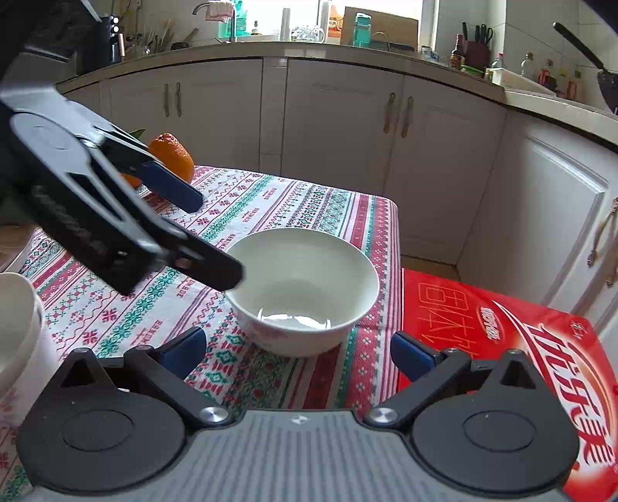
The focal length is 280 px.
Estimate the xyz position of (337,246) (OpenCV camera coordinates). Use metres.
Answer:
(0.030, -0.015, 0.231)

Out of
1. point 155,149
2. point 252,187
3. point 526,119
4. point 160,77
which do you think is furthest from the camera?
point 160,77

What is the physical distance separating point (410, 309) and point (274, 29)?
59.62 inches

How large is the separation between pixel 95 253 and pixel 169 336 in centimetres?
15.4

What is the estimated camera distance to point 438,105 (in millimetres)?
743

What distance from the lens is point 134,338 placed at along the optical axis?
19.7cm

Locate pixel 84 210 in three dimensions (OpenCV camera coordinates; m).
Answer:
(-0.060, -0.015, 0.063)

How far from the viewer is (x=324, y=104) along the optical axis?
840 mm

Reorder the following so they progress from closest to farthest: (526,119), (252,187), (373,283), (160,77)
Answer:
1. (373,283)
2. (252,187)
3. (526,119)
4. (160,77)

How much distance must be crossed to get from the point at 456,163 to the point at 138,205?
1.016 meters

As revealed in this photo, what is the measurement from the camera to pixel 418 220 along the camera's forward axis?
1.005 m

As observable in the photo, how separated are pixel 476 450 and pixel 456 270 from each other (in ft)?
3.919

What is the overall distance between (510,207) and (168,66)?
128.3 cm

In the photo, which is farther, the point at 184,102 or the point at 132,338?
the point at 184,102

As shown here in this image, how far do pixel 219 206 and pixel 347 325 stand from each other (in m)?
0.281

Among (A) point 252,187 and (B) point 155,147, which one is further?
(A) point 252,187

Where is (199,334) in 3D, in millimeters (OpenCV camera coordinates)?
(-47, 32, 126)

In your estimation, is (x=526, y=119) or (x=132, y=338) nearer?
(x=132, y=338)

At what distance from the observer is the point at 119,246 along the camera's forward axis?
0.226 ft

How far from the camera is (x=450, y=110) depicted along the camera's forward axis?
0.741 m

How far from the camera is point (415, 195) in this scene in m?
0.954

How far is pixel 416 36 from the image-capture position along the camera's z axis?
3.017ft

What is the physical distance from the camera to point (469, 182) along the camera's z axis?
34.09 inches
